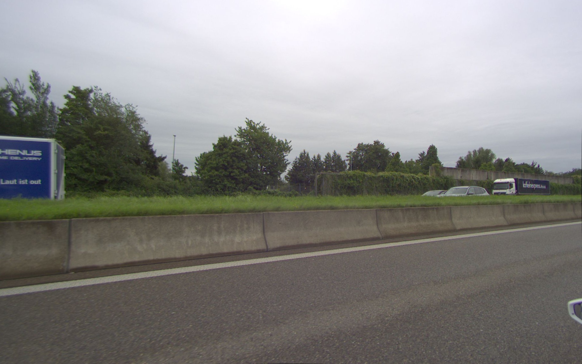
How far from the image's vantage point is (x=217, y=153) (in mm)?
37844

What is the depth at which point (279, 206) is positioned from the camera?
7216 millimetres

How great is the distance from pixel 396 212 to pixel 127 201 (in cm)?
725

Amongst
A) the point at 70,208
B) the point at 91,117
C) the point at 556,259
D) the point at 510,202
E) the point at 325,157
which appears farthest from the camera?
the point at 325,157

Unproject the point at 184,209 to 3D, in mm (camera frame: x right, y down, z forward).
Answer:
(-2213, 498, 6074)

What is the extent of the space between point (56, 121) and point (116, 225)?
37.4 meters

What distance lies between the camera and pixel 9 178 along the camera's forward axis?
8749 millimetres

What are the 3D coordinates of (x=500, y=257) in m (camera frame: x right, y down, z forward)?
(4.35, 1.47, 6.27)

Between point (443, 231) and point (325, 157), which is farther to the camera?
point (325, 157)

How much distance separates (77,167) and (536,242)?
15.7 meters

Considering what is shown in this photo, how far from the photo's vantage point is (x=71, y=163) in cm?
1177

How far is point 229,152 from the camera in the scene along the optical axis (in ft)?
125

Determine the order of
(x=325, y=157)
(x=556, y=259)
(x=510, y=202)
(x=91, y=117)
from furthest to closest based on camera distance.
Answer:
(x=325, y=157), (x=91, y=117), (x=510, y=202), (x=556, y=259)

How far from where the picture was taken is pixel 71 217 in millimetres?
4963

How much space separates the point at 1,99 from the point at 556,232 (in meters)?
41.2

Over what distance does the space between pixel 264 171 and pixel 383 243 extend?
3658cm

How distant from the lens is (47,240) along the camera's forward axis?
4.78 metres

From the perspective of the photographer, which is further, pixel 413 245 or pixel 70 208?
pixel 413 245

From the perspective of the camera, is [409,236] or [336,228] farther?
[409,236]

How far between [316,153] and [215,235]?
2382 inches

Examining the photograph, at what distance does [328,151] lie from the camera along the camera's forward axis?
67.0m

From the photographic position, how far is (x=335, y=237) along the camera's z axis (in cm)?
752

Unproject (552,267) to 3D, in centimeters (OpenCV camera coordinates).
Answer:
(490, 152, 564)
